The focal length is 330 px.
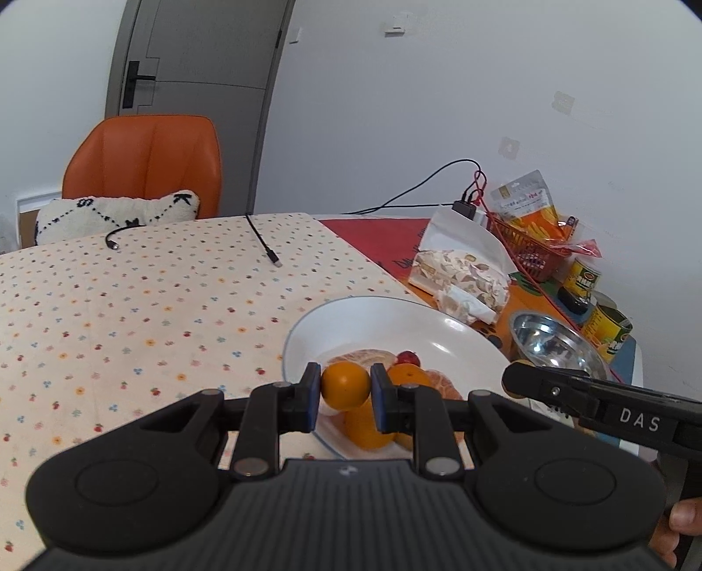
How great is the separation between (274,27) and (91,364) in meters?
1.82

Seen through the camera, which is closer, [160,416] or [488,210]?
[160,416]

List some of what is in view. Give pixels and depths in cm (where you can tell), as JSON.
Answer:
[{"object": "grey door", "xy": [196, 87], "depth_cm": 123.9}, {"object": "orange padded chair", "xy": [145, 163], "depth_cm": 71.2}, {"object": "wide white ceramic plate", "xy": [457, 338], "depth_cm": 30.7}, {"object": "small red fruit", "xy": [407, 357]}, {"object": "small round orange fruit", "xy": [344, 384], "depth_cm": 13.5}]

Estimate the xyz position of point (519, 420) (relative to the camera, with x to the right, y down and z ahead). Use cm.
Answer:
(4.9, 3.6, 7.9)

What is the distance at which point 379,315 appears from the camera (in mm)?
314

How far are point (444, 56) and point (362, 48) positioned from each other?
0.39 metres

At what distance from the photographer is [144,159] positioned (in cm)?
70.9

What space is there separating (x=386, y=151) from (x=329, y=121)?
35.4 cm

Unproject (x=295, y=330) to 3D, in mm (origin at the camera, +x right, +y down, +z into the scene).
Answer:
(-41, 29, 250)

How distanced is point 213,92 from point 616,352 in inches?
70.81

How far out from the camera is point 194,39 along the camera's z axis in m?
1.07

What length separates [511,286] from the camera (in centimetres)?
55.4

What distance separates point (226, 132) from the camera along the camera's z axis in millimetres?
1485

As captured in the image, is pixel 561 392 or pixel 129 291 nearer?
pixel 561 392

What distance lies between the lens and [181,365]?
0.781 feet

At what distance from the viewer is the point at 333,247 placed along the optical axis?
50.2 cm

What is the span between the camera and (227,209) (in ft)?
5.72

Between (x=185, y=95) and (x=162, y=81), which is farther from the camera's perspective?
(x=185, y=95)
